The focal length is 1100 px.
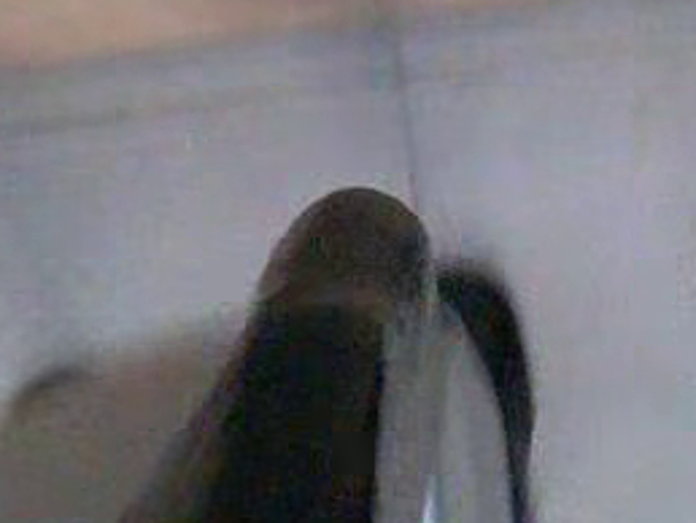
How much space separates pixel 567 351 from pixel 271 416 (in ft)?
1.80

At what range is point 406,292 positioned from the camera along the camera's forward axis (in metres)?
0.08

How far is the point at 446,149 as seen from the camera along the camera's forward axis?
1.989 feet

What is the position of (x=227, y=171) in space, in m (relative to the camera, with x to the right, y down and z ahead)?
(-0.067, -0.053, 0.631)

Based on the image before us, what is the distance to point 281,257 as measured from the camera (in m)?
0.09

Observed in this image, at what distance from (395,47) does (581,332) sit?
191mm

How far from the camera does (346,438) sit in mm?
65

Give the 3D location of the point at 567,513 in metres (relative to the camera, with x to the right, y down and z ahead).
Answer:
(0.124, 0.140, 0.608)

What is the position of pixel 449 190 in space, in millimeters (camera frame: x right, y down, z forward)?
(57, -41, 607)

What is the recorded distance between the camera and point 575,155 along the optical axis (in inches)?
23.29

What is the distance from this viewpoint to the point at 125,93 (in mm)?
642

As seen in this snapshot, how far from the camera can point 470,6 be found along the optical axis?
570 mm

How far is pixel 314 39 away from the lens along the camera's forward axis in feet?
2.02

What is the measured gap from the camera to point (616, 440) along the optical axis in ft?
1.96

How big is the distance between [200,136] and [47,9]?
0.14 metres
